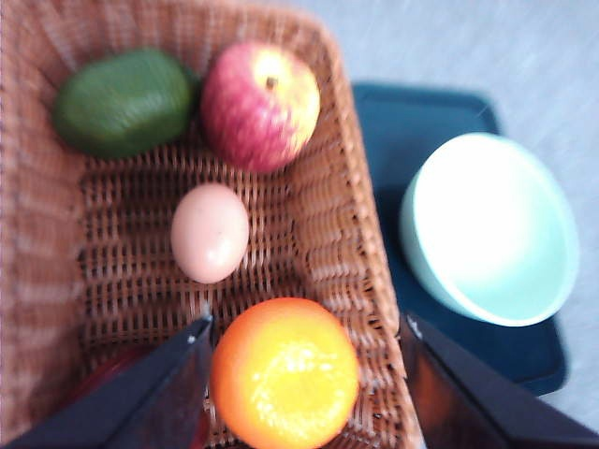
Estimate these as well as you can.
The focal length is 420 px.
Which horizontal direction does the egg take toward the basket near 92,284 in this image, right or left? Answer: left
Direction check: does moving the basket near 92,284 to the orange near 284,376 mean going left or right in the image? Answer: right
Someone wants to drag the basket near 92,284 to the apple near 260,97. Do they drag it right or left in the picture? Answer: right
